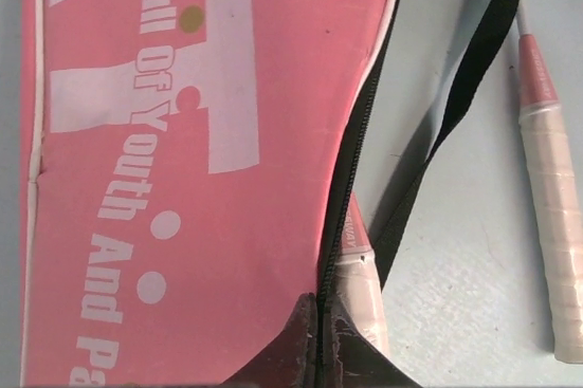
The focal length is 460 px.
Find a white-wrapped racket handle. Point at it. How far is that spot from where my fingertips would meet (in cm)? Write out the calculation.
Where the fingertips would meet: pixel (322, 304), depth ≈ 14.9 cm
White-wrapped racket handle: pixel (578, 343), depth ≈ 28.0 cm
Forward = object depth - fingertip depth = 28.0 - 14.9 = 13.1 cm
Right of the fingertips ≈ 15.7 cm
Down from the fingertips ≈ 4.0 cm
Distance = sqrt(forward^2 + right^2 + down^2) = sqrt(13.1^2 + 15.7^2 + 4.0^2) = 20.8 cm
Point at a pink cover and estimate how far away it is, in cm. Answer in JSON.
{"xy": [195, 94], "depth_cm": 18.8}
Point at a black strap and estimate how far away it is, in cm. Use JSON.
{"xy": [491, 32], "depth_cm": 29.0}
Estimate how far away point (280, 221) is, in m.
0.165
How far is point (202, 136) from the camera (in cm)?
18.5
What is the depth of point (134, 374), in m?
0.189
